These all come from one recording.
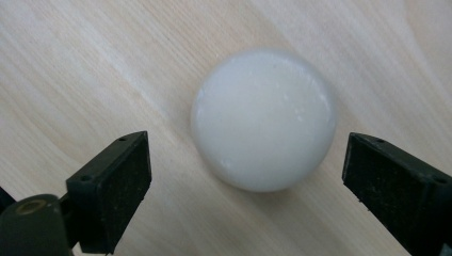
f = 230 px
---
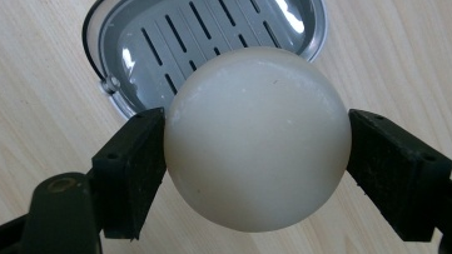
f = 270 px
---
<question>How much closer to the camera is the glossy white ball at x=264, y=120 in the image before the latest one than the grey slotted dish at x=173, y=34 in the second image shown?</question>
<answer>81 mm</answer>
